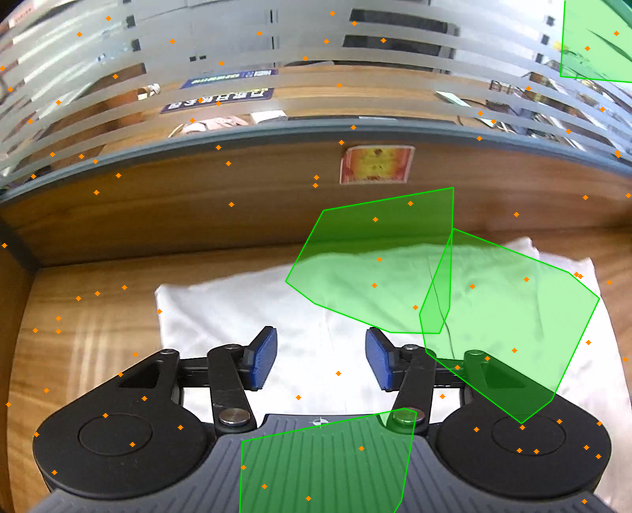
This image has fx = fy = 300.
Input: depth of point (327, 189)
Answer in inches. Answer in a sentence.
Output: From where the picture was taken, point (327, 189) is about 11.0 inches away.
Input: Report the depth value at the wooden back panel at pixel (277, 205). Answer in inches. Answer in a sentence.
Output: The distance between the lens and the wooden back panel at pixel (277, 205) is 11.5 inches.
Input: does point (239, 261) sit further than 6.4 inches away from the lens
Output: Yes
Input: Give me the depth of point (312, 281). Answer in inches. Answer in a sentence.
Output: Point (312, 281) sits 12.3 inches from the camera.
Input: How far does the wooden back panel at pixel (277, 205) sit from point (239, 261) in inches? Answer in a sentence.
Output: The wooden back panel at pixel (277, 205) lies at a distance from point (239, 261) of about 3.2 inches.
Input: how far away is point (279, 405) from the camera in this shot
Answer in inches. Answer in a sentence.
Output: Looking through the camera, point (279, 405) is about 9.5 inches away.
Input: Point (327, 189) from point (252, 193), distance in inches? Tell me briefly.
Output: Straight-line distance, point (327, 189) to point (252, 193): 2.8 inches.
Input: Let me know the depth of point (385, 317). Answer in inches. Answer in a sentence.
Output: The range from the camera to point (385, 317) is 11.5 inches.
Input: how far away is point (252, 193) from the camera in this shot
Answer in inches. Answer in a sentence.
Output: In camera coordinates, point (252, 193) has a depth of 10.8 inches.
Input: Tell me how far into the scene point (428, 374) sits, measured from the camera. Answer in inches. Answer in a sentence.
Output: Relative to the camera, point (428, 374) sits at a depth of 3.3 inches.
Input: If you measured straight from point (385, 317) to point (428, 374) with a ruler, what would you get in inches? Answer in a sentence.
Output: Point (385, 317) and point (428, 374) are 8.2 inches apart.
